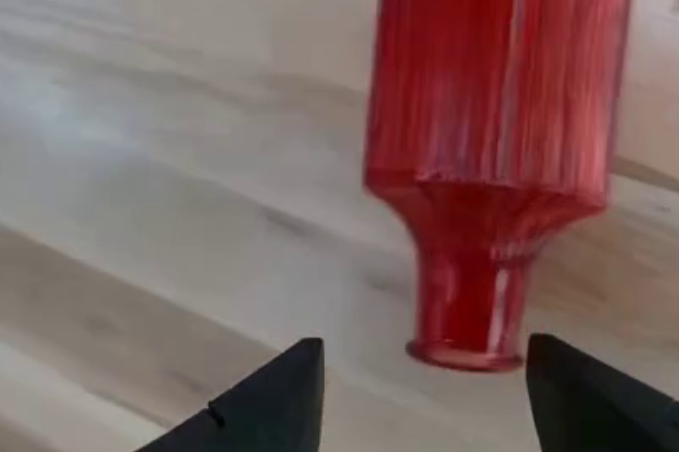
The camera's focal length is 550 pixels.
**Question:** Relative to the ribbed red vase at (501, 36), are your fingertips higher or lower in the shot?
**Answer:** Lower.

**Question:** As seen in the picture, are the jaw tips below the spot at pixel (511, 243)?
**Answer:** Yes.

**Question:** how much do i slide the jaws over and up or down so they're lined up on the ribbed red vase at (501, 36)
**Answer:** 13 millimeters to the right, 60 millimeters up.

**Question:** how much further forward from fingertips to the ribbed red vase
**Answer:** About 17 millimeters.

